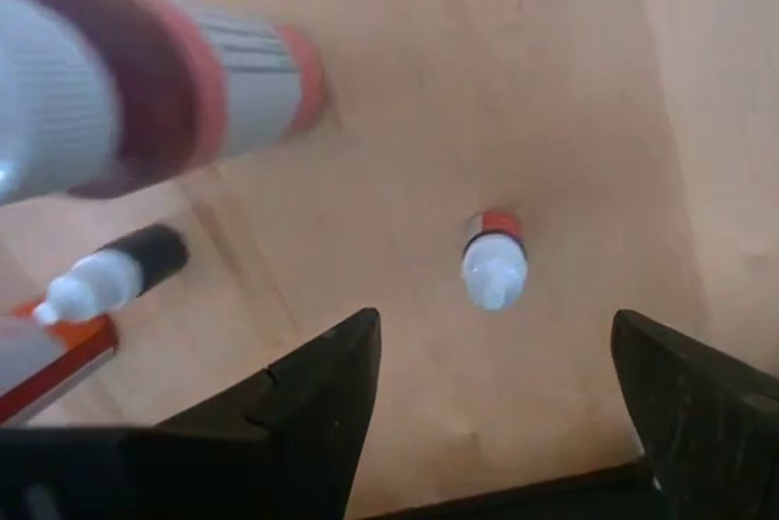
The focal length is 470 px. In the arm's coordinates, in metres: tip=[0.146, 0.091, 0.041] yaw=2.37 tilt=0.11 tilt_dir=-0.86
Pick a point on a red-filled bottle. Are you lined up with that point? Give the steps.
Red-filled bottle: at (215, 71)
Spot straight below the gripper: (504, 312)
Error right in the picture ≈ -0.056 m
Error up in the picture ≈ 0.058 m
Picture right, in the arm's axes = (cos(yaw), sin(yaw)) = (cos(2.37), sin(2.37)) = (-0.717, 0.697)
Picture up, in the arm's axes = (-sin(yaw), cos(yaw)) = (-0.697, -0.717)
Move = error right × picture right + error up × picture up = -0.056 × (-0.717, 0.697) + 0.058 × (-0.697, -0.717) = (0.000, -0.081) m
New position = tip + move = (0.146, 0.091) + (0.000, -0.081) = (0.146, 0.010) m
Distance to move = √(0.000² + (-0.081)²) = 0.081 m
Lined up (within 0.02 m)? 0.081 ≥ 0.02, so no
